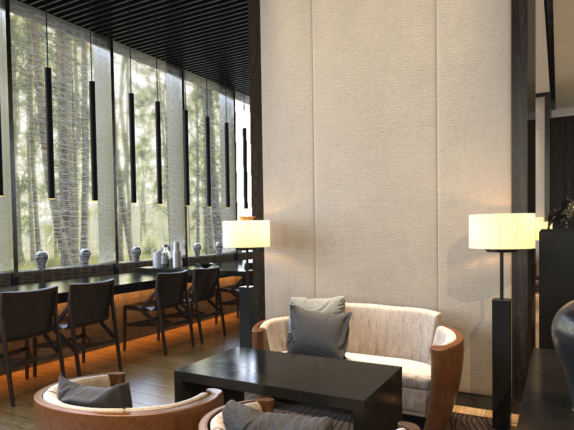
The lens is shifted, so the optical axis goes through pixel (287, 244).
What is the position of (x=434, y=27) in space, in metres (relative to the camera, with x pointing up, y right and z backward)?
(1.52, 1.03, -3.47)

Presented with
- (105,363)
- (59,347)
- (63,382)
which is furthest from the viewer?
(105,363)

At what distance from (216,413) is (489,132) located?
102 inches

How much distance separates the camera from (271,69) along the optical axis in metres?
4.11

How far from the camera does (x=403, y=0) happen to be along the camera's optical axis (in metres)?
3.56

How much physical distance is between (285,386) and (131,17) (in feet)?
18.7

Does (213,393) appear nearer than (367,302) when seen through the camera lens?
Yes

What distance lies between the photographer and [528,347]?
11.0 feet

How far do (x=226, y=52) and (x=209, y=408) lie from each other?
263 inches

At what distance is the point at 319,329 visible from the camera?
11.1ft

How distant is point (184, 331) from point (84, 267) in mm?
1691

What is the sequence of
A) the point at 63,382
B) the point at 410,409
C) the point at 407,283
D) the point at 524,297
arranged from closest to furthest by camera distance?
the point at 63,382 < the point at 410,409 < the point at 524,297 < the point at 407,283

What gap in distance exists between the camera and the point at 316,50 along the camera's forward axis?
3.91 meters

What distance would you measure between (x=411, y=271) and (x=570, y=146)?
12226 mm

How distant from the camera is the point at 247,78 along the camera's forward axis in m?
8.89

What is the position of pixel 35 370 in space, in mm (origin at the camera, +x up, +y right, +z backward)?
(-1091, -2179, -4291)

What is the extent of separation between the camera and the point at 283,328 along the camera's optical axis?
3708 millimetres

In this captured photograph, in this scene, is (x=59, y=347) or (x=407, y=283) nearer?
(x=407, y=283)

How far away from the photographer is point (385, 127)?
12.0 ft

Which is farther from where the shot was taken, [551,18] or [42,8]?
[551,18]

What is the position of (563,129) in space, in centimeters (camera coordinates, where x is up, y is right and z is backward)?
(313, 750, -1346)

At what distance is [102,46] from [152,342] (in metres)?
4.22

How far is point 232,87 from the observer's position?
932 cm
